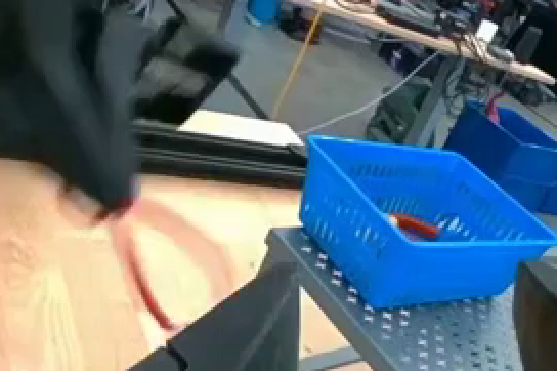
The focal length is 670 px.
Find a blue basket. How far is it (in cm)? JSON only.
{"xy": [476, 214], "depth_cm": 49.7}
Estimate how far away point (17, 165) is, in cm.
61.4
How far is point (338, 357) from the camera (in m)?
0.555
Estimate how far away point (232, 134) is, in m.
0.843
